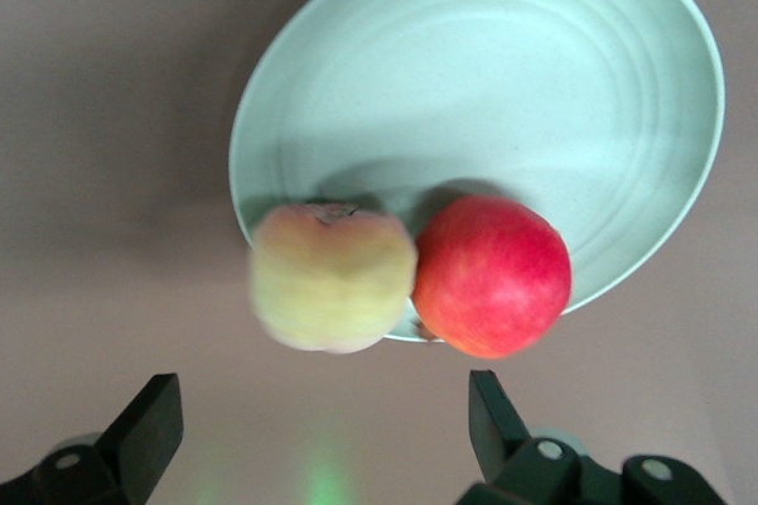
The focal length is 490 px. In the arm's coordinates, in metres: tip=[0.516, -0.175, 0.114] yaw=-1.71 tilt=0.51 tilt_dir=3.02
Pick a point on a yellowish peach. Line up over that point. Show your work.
Yellowish peach: pixel (329, 279)
Going straight down, the gripper lands at: (329, 251)
Offset right in the picture ~ 0.000 m
Offset up in the picture ~ -0.008 m
Picture right, in the arm's axes = (cos(yaw), sin(yaw)) = (cos(-1.71), sin(-1.71)) = (-0.139, -0.990)
Picture up, in the arm's axes = (-sin(yaw), cos(yaw)) = (0.990, -0.139)
Move = offset right * picture right + offset up * picture up = 0.000 * (-0.139, -0.990) + (-0.008) * (0.990, -0.139) = (-0.008, 0.001) m
Goal = tip + move = (0.516, -0.175) + (-0.008, 0.001) = (0.508, -0.174) m
Distance to move = sqrt((-0.008)**2 + 0.001**2) = 0.008 m
Lined up before moving (within 0.02 m)? 0.008 < 0.02, so yes
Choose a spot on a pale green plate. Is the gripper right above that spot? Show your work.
Pale green plate: pixel (492, 63)
Going straight down, the gripper lands at: (329, 251)
Offset right in the picture ~ 0.076 m
Offset up in the picture ~ 0.065 m
Picture right, in the arm's axes = (cos(yaw), sin(yaw)) = (cos(-1.71), sin(-1.71)) = (-0.139, -0.990)
Picture up, in the arm's axes = (-sin(yaw), cos(yaw)) = (0.990, -0.139)
Move = offset right * picture right + offset up * picture up = 0.076 * (-0.139, -0.990) + 0.065 * (0.990, -0.139) = (0.054, -0.084) m
Goal = tip + move = (0.516, -0.175) + (0.054, -0.084) = (0.570, -0.259) m
Distance to move = sqrt(0.054**2 + (-0.084)**2) = 0.100 m
Lined up (within 0.02 m)? 0.100 >= 0.02, so no
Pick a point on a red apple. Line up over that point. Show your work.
Red apple: pixel (492, 277)
Going straight down, the gripper lands at: (329, 251)
Offset right in the picture ~ 0.074 m
Offset up in the picture ~ -0.013 m
Picture right, in the arm's axes = (cos(yaw), sin(yaw)) = (cos(-1.71), sin(-1.71)) = (-0.139, -0.990)
Picture up, in the arm's axes = (-sin(yaw), cos(yaw)) = (0.990, -0.139)
Move = offset right * picture right + offset up * picture up = 0.074 * (-0.139, -0.990) + (-0.013) * (0.990, -0.139) = (-0.023, -0.071) m
Goal = tip + move = (0.516, -0.175) + (-0.023, -0.071) = (0.493, -0.246) m
Distance to move = sqrt((-0.023)**2 + (-0.071)**2) = 0.075 m
Lined up before moving (within 0.02 m)? 0.075 >= 0.02, so no
